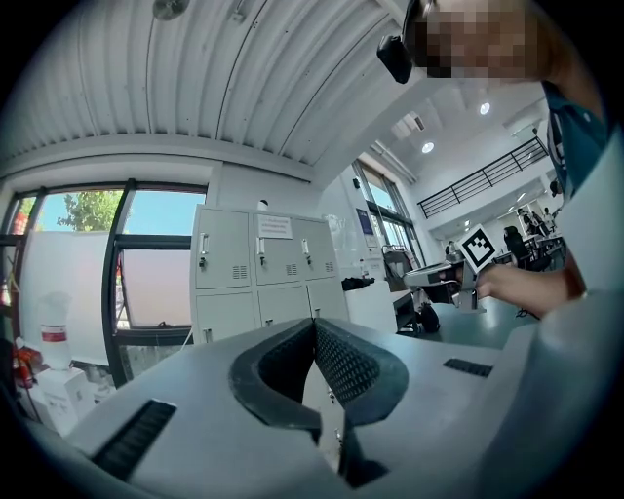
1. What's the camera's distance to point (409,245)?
4.2 metres
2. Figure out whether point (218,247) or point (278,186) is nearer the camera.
Point (218,247)
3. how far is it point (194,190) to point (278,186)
1.0 metres
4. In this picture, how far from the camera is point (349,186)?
2.6 metres
